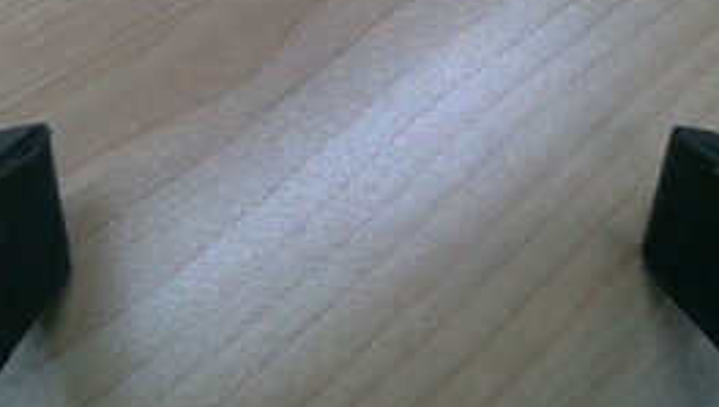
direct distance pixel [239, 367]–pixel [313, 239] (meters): 0.023
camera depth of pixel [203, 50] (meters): 0.108
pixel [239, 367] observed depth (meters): 0.091
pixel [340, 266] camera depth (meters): 0.097
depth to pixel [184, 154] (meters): 0.101
